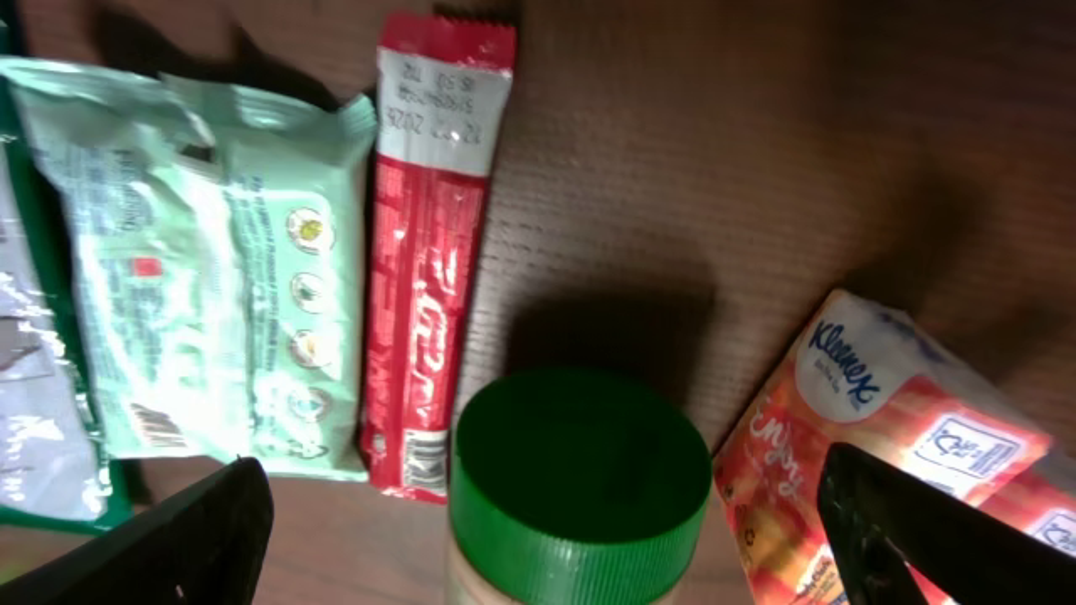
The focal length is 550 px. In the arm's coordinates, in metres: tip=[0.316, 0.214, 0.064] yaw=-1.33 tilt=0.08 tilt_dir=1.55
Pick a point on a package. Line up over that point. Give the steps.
Package: pixel (446, 57)
Where the gripper would land: (552, 317)
Error right in the image ≈ -0.026 m
Error up in the image ≈ 0.071 m
Image right, in the arm's axes = (cos(yaw), sin(yaw)) = (cos(-1.33), sin(-1.33)) = (0.238, -0.971)
Image up, in the arm's axes = (-sin(yaw), cos(yaw)) = (0.971, 0.238)
Move = error right × image right + error up × image up = -0.026 × (0.238, -0.971) + 0.071 × (0.971, 0.238) = (0.063, 0.042) m
New position = tip + move = (0.316, 0.214) + (0.063, 0.042) = (0.379, 0.256) m
Distance to move = √(0.063² + 0.042²) = 0.076 m
Lined up before the move (within 0.02 m)? 0.076 ≥ 0.02, so no
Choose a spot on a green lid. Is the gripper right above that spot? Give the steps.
Green lid: pixel (580, 456)
Where the gripper would land: (552, 317)
Error right in the image ≈ 0.009 m
Error up in the image ≈ -0.019 m
Image right, in the arm's axes = (cos(yaw), sin(yaw)) = (cos(-1.33), sin(-1.33)) = (0.238, -0.971)
Image up, in the arm's axes = (-sin(yaw), cos(yaw)) = (0.971, 0.238)
Move = error right × image right + error up × image up = 0.009 × (0.238, -0.971) + (-0.019) × (0.971, 0.238) = (-0.016, -0.013) m
New position = tip + move = (0.316, 0.214) + (-0.016, -0.013) = (0.300, 0.201) m
Distance to move = √((-0.016)² + (-0.013)²) = 0.021 m
Lined up (within 0.02 m)? 0.021 ≥ 0.02, so no
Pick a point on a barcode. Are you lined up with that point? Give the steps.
Barcode: pixel (424, 442)
Where the gripper would land: (552, 317)
Error right in the image ≈ -0.040 m
Error up in the image ≈ -0.042 m
Image right, in the arm's axes = (cos(yaw), sin(yaw)) = (cos(-1.33), sin(-1.33)) = (0.238, -0.971)
Image up, in the arm's axes = (-sin(yaw), cos(yaw)) = (0.971, 0.238)
Move = error right × image right + error up × image up = -0.040 × (0.238, -0.971) + (-0.042) × (0.971, 0.238) = (-0.050, 0.029) m
New position = tip + move = (0.316, 0.214) + (-0.050, 0.029) = (0.266, 0.243) m
Distance to move = √((-0.050)² + 0.029²) = 0.058 m
Lined up (within 0.02 m)? 0.058 ≥ 0.02, so no
